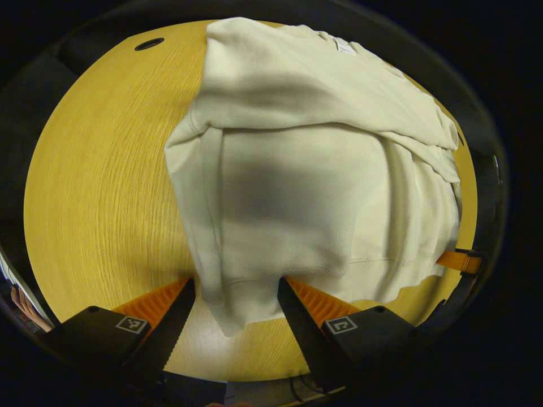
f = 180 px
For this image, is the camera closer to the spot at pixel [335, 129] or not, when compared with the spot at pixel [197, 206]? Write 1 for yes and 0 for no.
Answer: 0
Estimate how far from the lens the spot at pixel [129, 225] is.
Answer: About 0.122 m from the camera.
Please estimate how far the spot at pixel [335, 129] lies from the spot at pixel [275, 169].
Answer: They're about 0.079 m apart.
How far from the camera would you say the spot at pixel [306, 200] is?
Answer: The camera is 0.147 m from the spot at pixel [306, 200].
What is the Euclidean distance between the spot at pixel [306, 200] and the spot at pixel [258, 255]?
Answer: That's roughly 0.064 m.
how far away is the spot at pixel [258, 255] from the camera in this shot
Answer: That's 0.140 m.
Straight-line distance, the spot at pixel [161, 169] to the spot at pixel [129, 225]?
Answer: Close to 0.064 m.
